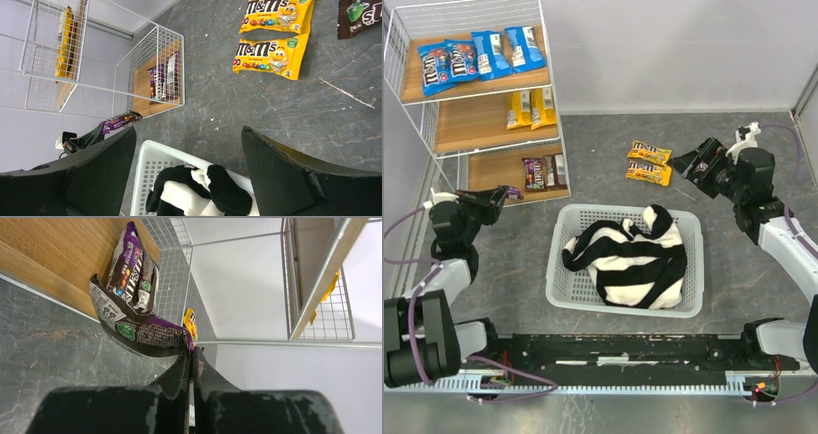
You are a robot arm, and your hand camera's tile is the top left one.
Q: lateral offset of the brown bag @ [360, 15] from the end effector's fingertips.
It comes to 19.5cm right.
